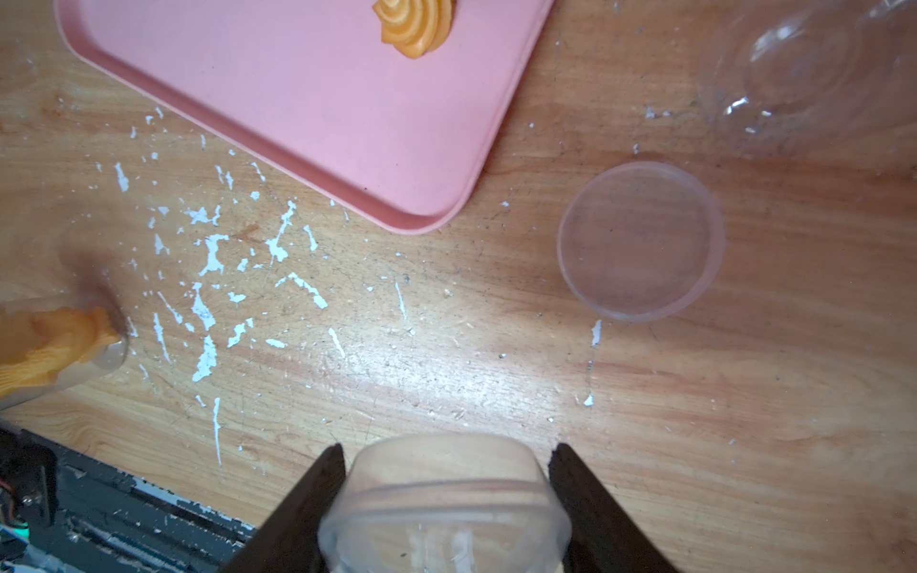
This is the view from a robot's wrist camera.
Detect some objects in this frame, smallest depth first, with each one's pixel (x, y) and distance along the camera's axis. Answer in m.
1. clear plastic cup: [641, 241]; 0.144 m
2. pink tray: [311, 89]; 0.180 m

